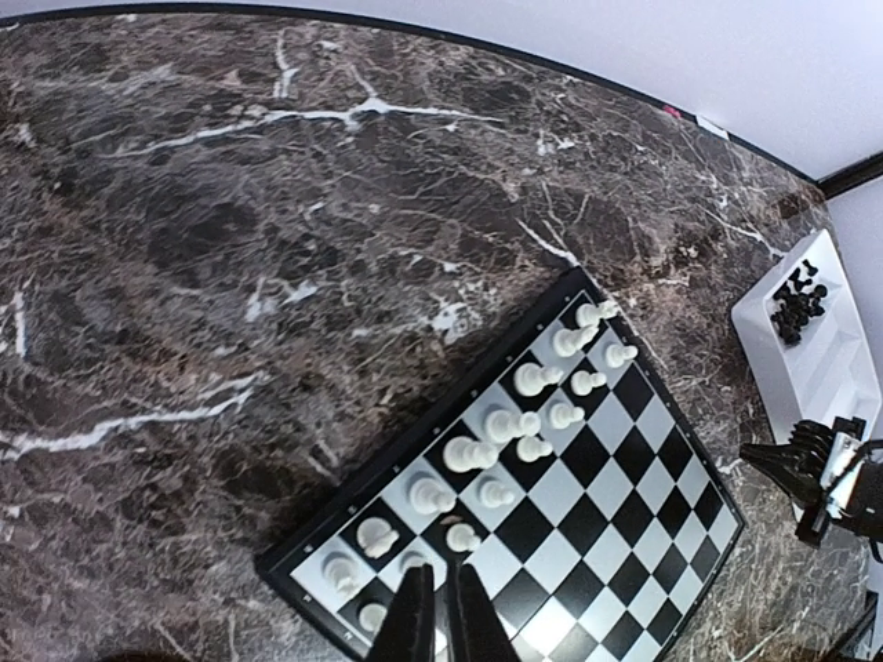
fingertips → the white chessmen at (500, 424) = 18.4 cm
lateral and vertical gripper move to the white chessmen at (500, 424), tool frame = right: 3.8 cm and down: 7.2 cm
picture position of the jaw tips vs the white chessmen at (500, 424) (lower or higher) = lower
